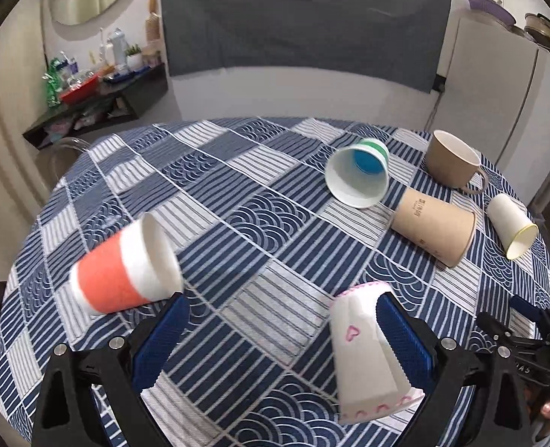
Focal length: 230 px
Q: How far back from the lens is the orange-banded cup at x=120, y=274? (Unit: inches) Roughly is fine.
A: roughly 5 in
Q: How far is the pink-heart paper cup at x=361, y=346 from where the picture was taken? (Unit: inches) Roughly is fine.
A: roughly 5 in
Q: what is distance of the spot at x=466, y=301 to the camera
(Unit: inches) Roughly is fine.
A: roughly 7 in
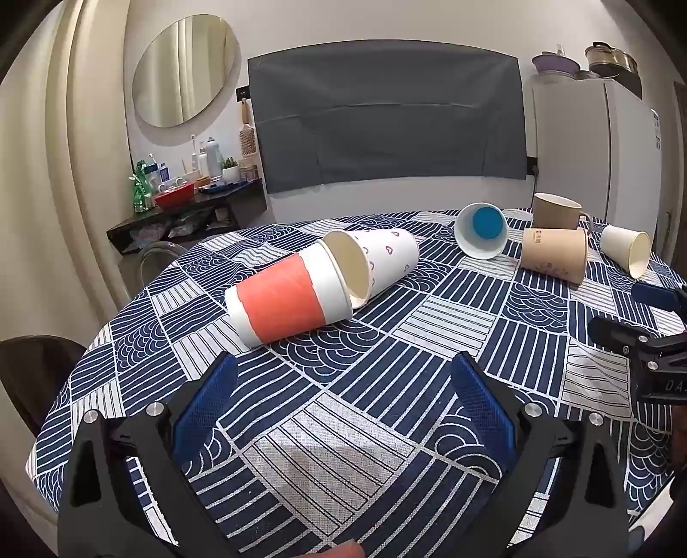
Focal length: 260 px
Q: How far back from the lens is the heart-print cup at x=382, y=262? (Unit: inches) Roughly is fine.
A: roughly 9 in
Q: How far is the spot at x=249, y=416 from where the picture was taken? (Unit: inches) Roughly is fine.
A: roughly 6 in
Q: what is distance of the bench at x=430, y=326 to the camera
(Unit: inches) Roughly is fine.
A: roughly 9 in
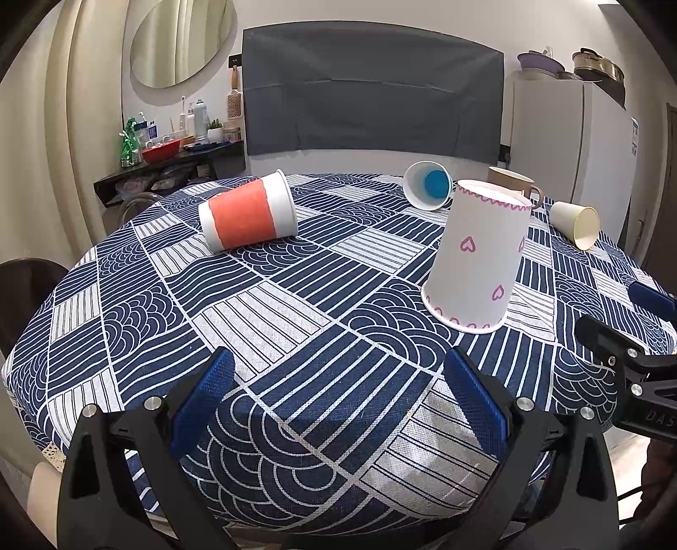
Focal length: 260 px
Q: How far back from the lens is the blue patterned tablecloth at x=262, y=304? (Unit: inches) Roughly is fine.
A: roughly 7 in
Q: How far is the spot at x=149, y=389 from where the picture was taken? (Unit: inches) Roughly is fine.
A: roughly 4 in
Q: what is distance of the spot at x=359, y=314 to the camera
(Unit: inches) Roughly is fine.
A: roughly 7 in
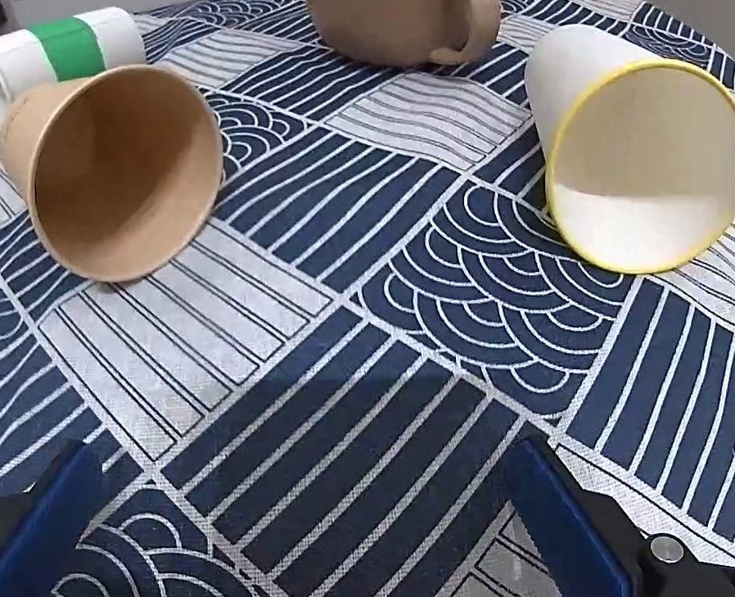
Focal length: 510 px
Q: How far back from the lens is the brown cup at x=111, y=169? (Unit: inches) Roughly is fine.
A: roughly 7 in
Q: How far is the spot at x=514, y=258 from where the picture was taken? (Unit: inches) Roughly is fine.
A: roughly 6 in
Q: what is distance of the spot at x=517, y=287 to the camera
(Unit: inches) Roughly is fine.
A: roughly 6 in
